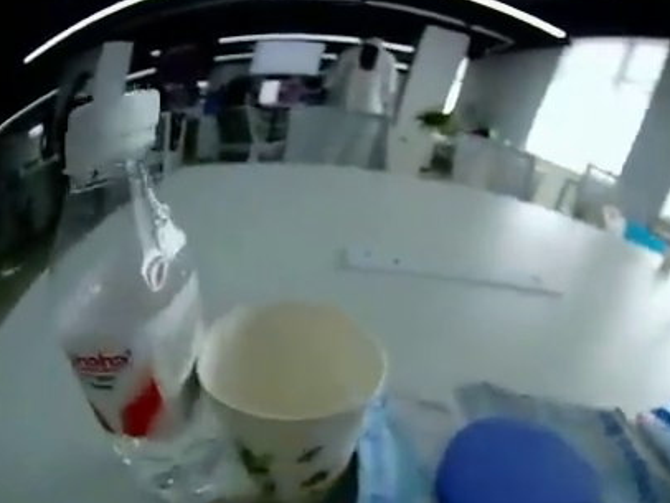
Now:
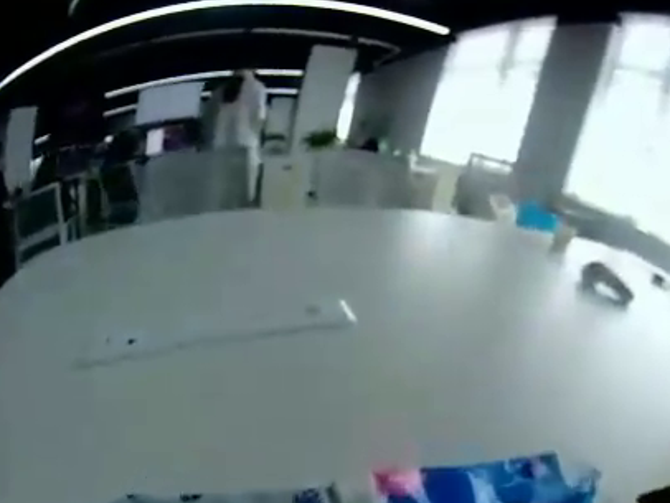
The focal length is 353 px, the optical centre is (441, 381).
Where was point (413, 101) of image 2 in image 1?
[523, 96]
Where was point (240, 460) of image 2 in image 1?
[541, 367]
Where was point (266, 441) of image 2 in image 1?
[552, 359]
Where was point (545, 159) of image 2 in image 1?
[648, 178]
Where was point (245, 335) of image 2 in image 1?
[496, 286]
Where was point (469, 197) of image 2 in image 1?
[584, 204]
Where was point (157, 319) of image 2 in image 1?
[406, 253]
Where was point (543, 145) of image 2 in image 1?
[648, 165]
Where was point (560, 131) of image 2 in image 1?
[665, 154]
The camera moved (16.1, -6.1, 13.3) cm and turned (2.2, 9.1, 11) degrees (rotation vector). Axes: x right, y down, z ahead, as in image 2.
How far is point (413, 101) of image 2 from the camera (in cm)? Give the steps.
Same point in image 1: (523, 96)
Lens distortion: too large to triangulate
Estimated depth ≈ 335.2 cm
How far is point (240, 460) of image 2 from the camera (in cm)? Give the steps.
Same point in image 1: (541, 367)
Lens distortion: too large to triangulate
Estimated depth ≈ 18.7 cm
